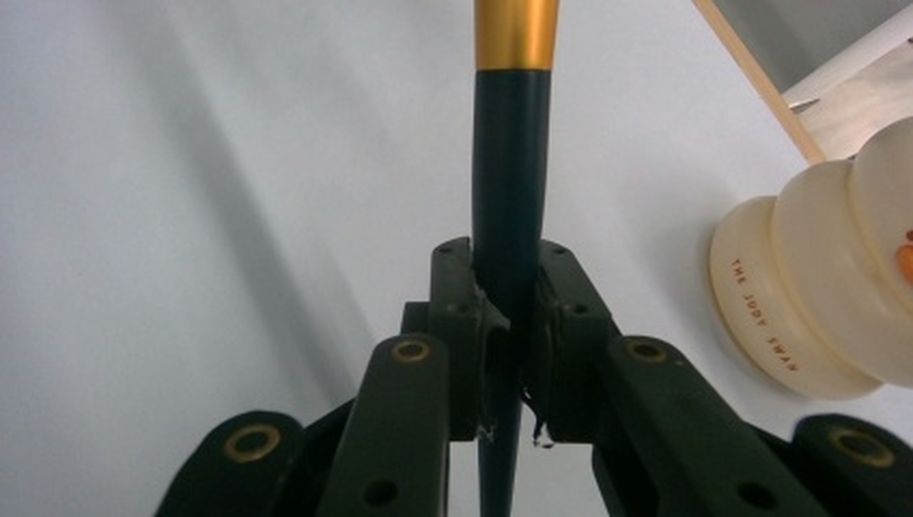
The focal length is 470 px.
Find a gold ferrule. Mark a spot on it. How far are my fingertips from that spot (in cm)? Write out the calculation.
Where the fingertips would meet: at (492, 294), depth ≈ 11.2 cm
Gold ferrule: at (515, 33), depth ≈ 6.9 cm
Ahead = object depth − fingertip depth = 6.9 − 11.2 = -4.3 cm
Right of the fingertips ≈ 0.0 cm
Down from the fingertips ≈ -4.2 cm
Distance = √(ahead² + right² + down²) = √((-4.3)² + 0.0² + (-4.2)²) = 6.0 cm
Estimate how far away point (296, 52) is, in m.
0.180
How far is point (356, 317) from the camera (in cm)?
14.9
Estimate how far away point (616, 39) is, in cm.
28.9
